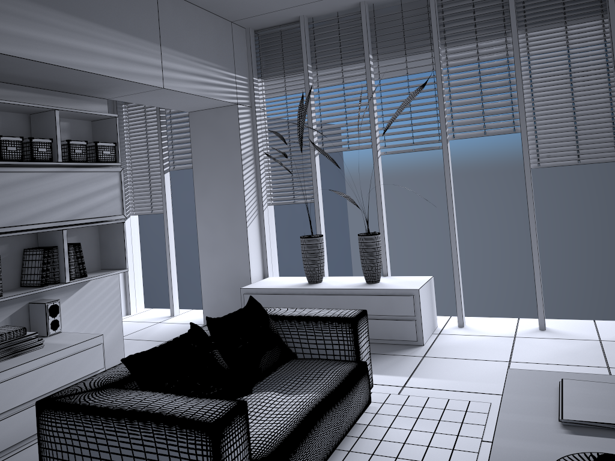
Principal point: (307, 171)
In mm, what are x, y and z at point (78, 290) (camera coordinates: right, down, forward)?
(-1765, 916, 4089)

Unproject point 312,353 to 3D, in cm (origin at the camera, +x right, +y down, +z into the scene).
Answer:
(3, 109, 316)

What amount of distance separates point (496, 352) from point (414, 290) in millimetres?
735

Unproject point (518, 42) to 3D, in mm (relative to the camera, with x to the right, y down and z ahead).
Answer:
(1777, -1084, 4456)

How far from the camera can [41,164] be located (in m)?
3.56

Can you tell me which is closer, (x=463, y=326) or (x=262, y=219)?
(x=463, y=326)

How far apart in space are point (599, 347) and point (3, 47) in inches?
174

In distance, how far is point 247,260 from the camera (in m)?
5.25

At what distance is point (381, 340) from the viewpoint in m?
4.36

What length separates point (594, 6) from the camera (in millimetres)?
4512

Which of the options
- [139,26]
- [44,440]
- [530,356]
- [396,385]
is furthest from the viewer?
[139,26]

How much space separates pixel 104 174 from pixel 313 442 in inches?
103

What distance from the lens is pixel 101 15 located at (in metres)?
3.73

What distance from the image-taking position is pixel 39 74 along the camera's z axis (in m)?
3.52

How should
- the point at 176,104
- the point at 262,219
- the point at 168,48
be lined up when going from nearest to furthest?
1. the point at 168,48
2. the point at 176,104
3. the point at 262,219

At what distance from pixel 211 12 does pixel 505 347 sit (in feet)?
12.7

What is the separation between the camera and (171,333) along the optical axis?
5.25m

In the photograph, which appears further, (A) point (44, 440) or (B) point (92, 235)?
(B) point (92, 235)

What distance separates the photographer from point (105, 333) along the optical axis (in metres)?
4.29

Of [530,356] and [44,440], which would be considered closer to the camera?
[44,440]

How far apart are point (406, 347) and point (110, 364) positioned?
2.40 metres

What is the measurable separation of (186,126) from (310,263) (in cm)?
232

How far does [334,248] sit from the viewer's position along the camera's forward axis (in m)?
17.2
